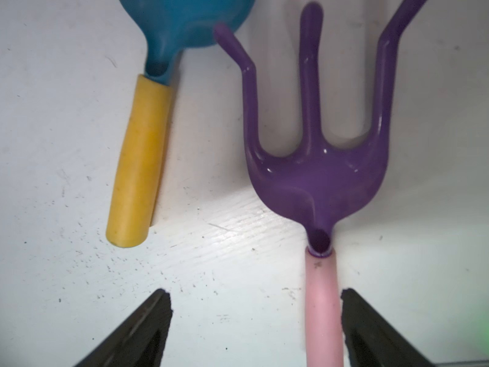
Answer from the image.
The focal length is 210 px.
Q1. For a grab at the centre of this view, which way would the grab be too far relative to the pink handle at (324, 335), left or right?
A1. left

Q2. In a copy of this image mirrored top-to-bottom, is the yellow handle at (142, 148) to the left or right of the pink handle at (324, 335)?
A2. left

